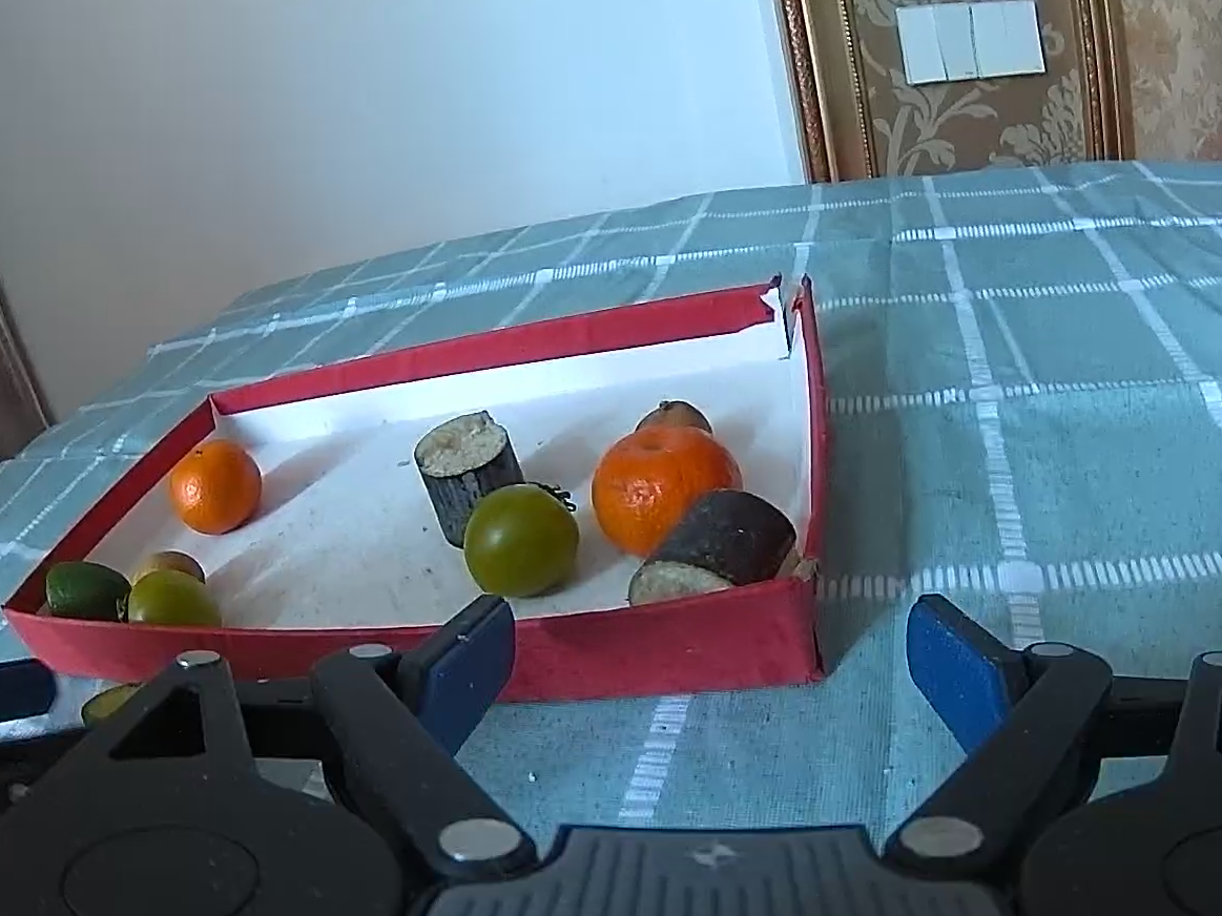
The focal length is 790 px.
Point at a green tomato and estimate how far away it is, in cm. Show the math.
Location: (523, 534)
Opposite edges: (464, 539), (578, 539)
Apparent span = 578 - 464 = 114 px
True span: about 3.4 cm
Depth = focal length * true span / apparent span = 790 * 3.4 / 114 = 23.6 cm
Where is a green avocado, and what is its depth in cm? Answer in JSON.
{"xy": [86, 590], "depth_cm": 23.3}
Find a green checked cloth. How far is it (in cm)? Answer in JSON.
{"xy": [1148, 415], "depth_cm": 25.4}
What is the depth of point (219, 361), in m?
0.55
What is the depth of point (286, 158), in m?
0.86
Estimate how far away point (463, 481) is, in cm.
24.9
